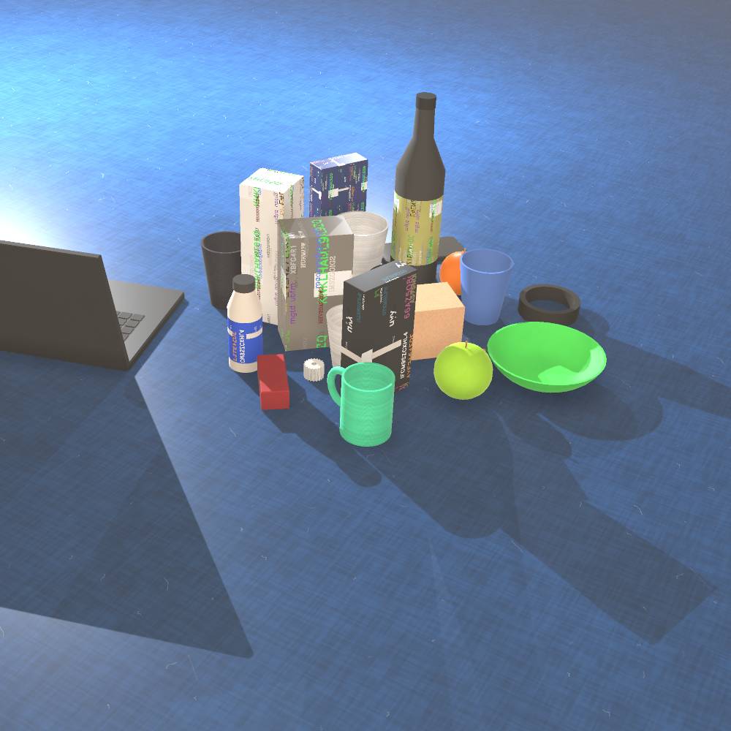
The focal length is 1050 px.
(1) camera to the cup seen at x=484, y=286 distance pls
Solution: 1.54 m from the camera.
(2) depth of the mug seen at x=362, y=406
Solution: 1.29 m from the camera.
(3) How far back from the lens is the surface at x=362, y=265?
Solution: 1.64 m.
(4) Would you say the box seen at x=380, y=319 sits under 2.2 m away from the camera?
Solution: yes
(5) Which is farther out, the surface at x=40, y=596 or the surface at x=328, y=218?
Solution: I'd go with the surface at x=328, y=218.
